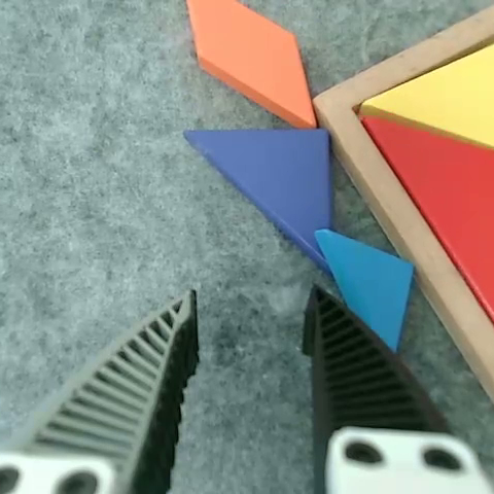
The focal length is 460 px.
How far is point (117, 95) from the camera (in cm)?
16.2
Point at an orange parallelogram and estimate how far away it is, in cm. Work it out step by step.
Position in the image: (253, 57)
Endpoints: (235, 89), (276, 23)
Apparent span = sqrt((276 - 235)^2 + (89 - 23)^2) = 78 px
True span: about 2.7 cm
Depth = focal length * true span / apparent span = 460 * 2.7 / 78 = 15.9 cm
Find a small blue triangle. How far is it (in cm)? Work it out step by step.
Position in the image: (366, 283)
Endpoints: (324, 229), (405, 310)
Apparent span = sqrt((405 - 324)^2 + (310 - 229)^2) = 115 px
True span: about 3.4 cm
Depth = focal length * true span / apparent span = 460 * 3.4 / 115 = 13.6 cm
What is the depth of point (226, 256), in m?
0.150
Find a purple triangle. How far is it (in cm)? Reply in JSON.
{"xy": [274, 180], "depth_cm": 14.6}
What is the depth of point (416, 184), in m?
0.145
